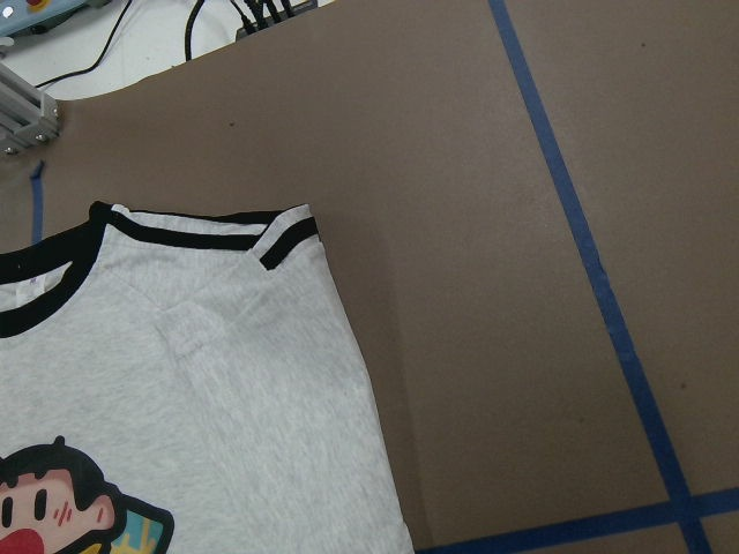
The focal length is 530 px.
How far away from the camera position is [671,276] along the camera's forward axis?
0.984 ft

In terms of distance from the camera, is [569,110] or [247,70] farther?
[247,70]

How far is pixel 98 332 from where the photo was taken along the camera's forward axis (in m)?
0.392

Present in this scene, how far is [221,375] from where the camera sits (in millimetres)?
350

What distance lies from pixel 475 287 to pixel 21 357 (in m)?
0.343

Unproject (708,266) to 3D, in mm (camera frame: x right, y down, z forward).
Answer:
(187, -5, 296)

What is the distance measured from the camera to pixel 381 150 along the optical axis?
0.377 meters

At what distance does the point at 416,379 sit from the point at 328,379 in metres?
0.053

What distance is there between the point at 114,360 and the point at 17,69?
518 millimetres

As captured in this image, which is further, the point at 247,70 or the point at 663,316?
the point at 247,70

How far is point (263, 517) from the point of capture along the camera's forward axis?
31.6cm

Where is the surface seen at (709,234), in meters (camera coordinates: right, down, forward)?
(0.191, -0.023, 0.301)

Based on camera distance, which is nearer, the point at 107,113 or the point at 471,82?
the point at 471,82

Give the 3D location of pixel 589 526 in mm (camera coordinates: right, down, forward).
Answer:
(112, 130, 274)

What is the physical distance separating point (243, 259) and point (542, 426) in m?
0.206

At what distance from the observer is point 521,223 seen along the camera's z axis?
1.092 feet

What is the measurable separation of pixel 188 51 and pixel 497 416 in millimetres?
406

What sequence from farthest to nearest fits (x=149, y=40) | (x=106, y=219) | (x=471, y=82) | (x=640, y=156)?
1. (x=149, y=40)
2. (x=106, y=219)
3. (x=471, y=82)
4. (x=640, y=156)

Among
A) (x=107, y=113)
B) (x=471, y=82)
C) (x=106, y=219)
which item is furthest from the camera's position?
(x=107, y=113)

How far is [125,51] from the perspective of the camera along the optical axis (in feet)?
2.090

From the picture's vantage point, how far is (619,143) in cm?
33.1

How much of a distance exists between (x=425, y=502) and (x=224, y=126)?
0.311 m

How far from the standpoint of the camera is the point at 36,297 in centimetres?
41.7
